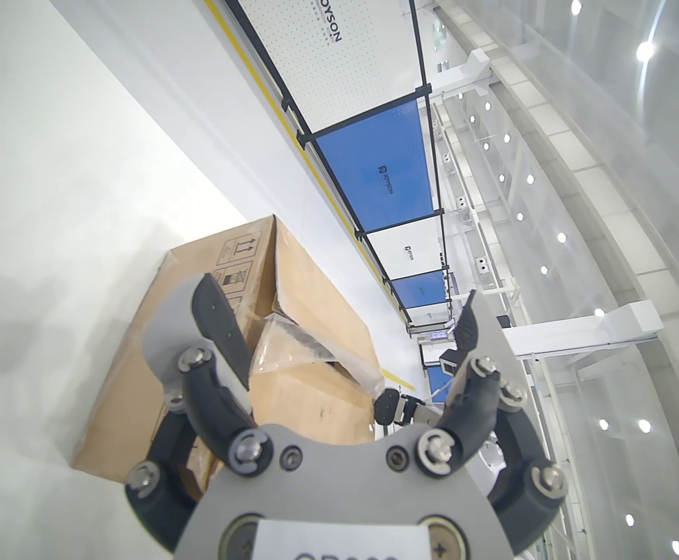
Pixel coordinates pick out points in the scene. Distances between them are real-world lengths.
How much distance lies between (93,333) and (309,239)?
69.82 inches

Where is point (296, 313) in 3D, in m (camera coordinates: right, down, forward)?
(-0.044, 0.031, 0.238)

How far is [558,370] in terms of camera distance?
17.536ft

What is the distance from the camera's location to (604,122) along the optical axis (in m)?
3.566

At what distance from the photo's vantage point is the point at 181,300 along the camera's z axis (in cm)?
8.7

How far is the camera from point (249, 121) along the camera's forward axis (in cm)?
148.7

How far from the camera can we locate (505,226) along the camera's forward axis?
6045mm

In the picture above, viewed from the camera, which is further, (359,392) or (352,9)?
(352,9)

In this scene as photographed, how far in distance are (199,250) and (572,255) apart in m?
6.312

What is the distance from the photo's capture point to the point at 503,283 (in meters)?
5.757

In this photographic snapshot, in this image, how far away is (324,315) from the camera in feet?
1.017

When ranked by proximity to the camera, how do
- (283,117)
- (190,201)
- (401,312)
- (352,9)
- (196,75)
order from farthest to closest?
(401,312) > (283,117) > (352,9) > (196,75) > (190,201)

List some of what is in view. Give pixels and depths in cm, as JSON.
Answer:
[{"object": "white perforated board", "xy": [329, 58], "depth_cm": 162.9}]

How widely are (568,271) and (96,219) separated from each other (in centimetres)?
647.3

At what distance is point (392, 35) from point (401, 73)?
241mm

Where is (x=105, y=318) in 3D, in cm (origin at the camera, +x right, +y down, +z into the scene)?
(-24.1, 3.8, 24.3)

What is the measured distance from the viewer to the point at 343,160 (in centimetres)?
230.1

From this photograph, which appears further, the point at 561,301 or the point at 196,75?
the point at 561,301
